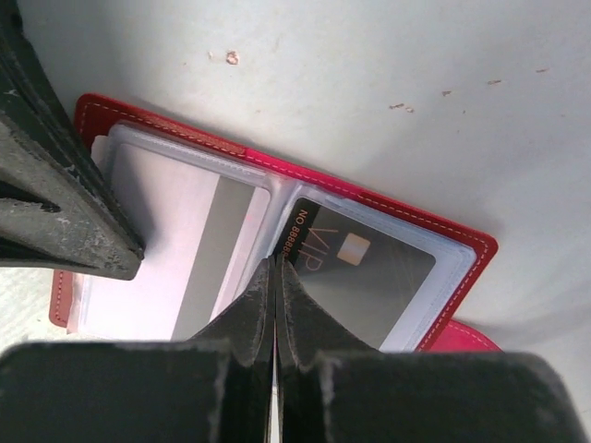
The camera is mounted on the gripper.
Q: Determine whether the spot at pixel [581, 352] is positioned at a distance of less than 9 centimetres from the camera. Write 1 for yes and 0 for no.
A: 0
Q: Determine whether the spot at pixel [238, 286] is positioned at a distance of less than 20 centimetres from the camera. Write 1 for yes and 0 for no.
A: 1
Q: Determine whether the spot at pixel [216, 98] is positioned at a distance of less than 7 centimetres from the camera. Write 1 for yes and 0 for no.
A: 0
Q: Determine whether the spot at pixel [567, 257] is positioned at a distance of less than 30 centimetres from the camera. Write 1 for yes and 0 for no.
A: 1
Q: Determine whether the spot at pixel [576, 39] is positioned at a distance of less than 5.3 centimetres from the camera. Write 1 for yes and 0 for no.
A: 0
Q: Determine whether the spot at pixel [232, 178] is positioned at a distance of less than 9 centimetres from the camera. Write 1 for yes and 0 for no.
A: 0
